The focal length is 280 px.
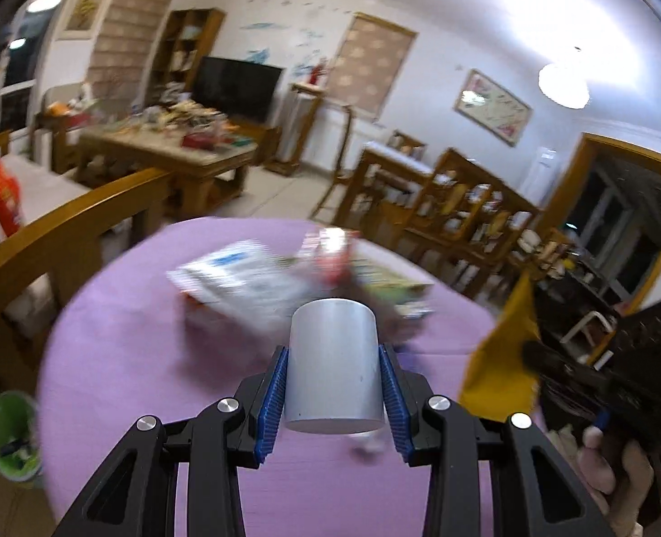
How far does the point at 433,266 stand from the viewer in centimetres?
263.6

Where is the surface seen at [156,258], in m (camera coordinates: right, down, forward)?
(-0.199, -0.014, 0.275)

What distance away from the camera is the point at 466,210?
164.6cm

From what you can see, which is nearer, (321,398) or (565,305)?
(321,398)

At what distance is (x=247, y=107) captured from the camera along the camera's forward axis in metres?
2.97

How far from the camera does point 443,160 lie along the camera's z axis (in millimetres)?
1364

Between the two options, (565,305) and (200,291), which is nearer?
(200,291)

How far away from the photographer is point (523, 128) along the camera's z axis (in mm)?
2835

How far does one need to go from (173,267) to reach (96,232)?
0.65m

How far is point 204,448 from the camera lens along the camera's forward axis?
0.181ft

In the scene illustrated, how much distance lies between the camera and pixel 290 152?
3.34m

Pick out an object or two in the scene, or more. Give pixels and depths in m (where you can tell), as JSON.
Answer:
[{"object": "grey cylinder", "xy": [334, 374], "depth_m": 0.100}, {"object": "cluttered coffee table", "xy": [168, 144], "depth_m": 1.515}, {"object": "green bin", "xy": [12, 434]}, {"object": "purple cloth", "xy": [136, 366], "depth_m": 0.174}, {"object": "wooden armrest", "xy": [69, 226]}]

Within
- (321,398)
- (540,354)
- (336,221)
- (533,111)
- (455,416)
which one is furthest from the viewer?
(533,111)

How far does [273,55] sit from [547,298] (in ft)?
15.21

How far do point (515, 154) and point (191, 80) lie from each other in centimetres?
456.9

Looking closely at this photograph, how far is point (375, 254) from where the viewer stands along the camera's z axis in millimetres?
475

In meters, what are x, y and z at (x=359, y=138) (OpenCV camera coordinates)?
(0.366, -1.699, 3.383)

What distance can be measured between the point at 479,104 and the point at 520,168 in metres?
1.07
